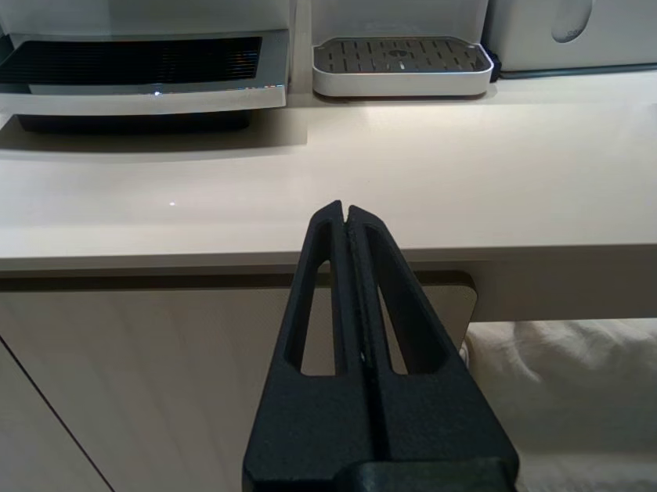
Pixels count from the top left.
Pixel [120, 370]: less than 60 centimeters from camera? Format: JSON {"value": true}
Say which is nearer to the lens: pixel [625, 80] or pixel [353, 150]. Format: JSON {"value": "pixel [353, 150]"}
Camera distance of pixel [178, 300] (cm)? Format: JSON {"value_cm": 39.9}
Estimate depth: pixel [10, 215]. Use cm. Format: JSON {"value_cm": 39.7}
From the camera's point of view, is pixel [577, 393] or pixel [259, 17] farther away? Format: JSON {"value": "pixel [577, 393]"}
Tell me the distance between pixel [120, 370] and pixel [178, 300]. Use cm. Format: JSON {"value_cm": 12.2}
